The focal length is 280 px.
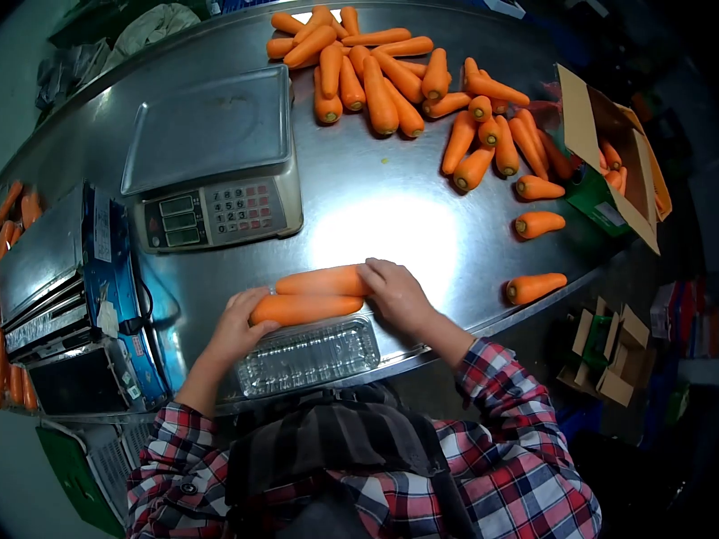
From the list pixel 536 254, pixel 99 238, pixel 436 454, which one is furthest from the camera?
pixel 536 254

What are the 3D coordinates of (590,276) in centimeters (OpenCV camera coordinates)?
(60.1, 1.6, 53.0)

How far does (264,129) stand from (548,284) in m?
0.639

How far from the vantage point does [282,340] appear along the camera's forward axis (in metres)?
0.439

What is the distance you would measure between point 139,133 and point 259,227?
323 mm

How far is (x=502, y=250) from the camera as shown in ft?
1.791

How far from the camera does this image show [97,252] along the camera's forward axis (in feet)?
1.020

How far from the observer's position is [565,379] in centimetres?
108.1

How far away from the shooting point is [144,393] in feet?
1.102

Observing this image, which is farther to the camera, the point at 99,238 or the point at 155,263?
the point at 155,263

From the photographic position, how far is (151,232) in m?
0.410

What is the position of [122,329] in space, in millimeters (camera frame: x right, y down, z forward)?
(-422, 109, 352)

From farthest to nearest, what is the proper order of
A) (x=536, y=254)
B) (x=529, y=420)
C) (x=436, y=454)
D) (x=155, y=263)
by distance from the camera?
(x=536, y=254) → (x=155, y=263) → (x=529, y=420) → (x=436, y=454)

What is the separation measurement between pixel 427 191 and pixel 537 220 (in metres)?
0.265

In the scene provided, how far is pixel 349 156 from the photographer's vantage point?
20.85 inches

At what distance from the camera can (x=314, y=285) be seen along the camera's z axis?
443 mm

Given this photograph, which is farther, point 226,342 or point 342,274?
point 342,274

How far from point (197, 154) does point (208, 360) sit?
13.45 inches

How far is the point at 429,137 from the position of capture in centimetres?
56.2

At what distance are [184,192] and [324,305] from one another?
1.040 ft

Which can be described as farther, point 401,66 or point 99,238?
point 401,66

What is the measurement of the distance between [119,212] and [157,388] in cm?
36.3

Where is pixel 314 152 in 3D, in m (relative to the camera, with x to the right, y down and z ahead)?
(-0.090, -0.238, 0.524)
